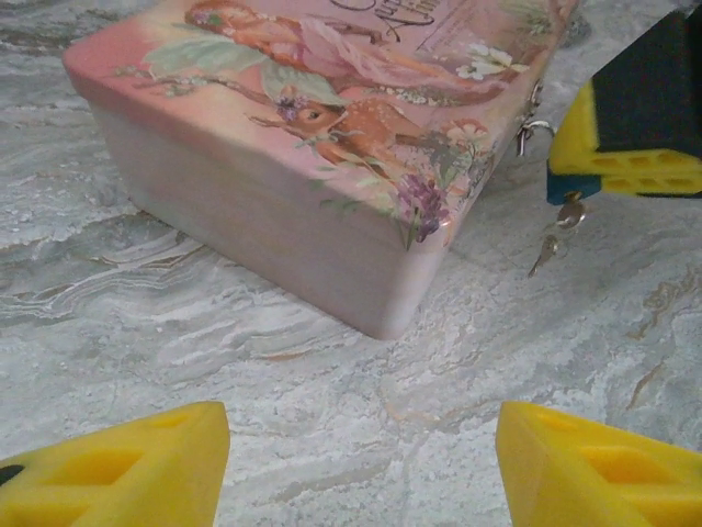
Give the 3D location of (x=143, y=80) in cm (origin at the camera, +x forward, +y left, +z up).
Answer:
(17.1, 8.5, 7.3)

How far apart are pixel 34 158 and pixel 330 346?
214 millimetres

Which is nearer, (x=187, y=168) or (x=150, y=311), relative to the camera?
(x=187, y=168)

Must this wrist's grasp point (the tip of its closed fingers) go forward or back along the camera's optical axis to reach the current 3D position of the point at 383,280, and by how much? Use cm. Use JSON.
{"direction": "forward", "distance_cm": 7.5}

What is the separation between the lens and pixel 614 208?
0.280 metres

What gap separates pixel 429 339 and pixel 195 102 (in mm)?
146

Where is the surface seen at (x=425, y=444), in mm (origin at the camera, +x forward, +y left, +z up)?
(181, -29, -76)

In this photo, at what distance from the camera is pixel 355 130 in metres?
0.163

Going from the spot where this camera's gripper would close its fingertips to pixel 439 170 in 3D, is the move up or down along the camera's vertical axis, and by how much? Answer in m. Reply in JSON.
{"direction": "up", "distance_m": 0.068}

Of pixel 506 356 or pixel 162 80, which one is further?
pixel 506 356

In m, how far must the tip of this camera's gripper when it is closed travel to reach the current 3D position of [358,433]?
0.096

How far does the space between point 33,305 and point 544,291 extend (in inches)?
10.13

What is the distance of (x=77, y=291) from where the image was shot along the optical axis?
0.679ft

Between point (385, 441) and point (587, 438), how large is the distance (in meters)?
0.120

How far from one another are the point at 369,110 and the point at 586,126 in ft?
0.297

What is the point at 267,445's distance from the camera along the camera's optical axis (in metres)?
0.175

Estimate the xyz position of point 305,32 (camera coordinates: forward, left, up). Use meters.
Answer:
(0.204, 0.024, 0.111)

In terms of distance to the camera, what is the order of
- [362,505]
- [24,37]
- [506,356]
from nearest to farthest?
[362,505], [506,356], [24,37]

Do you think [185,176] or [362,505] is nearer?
[362,505]

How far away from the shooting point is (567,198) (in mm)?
204

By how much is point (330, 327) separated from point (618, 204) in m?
0.211

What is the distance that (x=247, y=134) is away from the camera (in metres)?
0.155

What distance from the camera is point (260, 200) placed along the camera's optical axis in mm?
171

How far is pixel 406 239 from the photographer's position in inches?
5.66

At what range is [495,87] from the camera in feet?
0.634

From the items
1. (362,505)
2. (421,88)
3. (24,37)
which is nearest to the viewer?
(362,505)

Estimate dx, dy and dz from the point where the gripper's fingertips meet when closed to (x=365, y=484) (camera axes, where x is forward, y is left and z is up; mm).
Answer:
(77, -2, -52)
